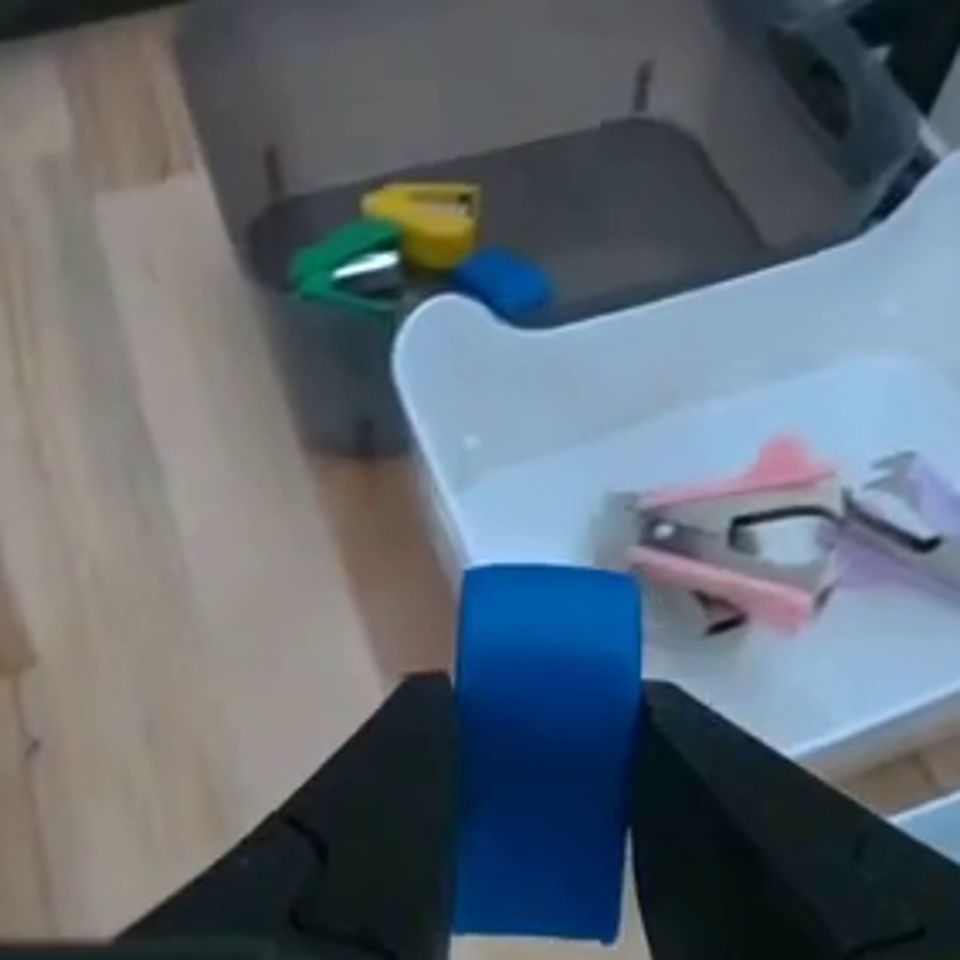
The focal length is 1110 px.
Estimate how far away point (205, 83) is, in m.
0.341
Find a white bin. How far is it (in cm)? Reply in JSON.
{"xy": [893, 344], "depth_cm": 34.3}
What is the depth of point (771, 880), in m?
0.067
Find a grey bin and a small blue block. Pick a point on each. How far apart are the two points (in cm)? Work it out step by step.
Grey bin: pixel (598, 66), depth ≈ 40.3 cm
Small blue block: pixel (547, 666), depth ≈ 10.3 cm
Difference in the image plane ≈ 18.9 cm
Depth difference = 40.3 − 10.3 = 30.0 cm
Distance = √(difference in the image plane² + depth difference²) = √(18.9² + 30.0²) = 35.5 cm
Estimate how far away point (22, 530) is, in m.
0.336
